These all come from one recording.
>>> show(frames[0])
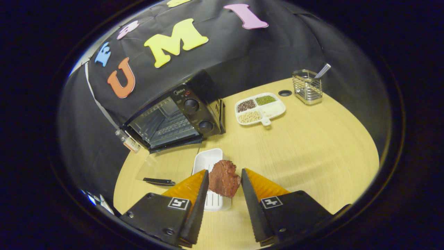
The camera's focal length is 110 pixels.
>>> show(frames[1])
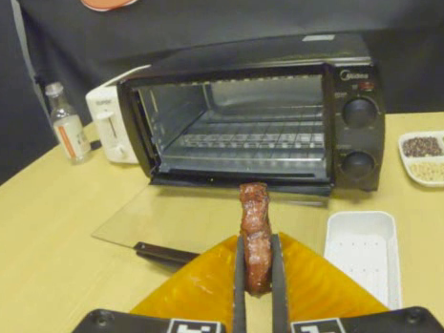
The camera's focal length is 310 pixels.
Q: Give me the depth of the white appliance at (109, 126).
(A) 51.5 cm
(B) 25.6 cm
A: A
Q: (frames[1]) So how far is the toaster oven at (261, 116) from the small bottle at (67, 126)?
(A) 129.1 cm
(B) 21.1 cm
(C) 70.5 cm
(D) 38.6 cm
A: D
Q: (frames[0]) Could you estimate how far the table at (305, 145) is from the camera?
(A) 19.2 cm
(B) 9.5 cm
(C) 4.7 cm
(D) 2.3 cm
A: A
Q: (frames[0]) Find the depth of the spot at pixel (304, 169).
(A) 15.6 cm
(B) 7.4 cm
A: A
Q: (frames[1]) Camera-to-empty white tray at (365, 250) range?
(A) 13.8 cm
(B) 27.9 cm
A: B
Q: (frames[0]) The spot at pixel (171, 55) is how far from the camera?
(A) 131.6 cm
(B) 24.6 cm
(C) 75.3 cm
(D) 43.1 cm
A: D
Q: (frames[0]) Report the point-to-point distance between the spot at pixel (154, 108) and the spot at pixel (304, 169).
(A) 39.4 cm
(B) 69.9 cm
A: A
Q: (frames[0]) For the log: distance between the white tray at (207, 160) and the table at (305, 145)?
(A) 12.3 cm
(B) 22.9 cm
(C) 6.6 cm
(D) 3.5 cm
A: B
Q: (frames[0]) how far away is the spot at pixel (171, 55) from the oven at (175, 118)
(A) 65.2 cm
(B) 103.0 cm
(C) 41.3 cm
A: C
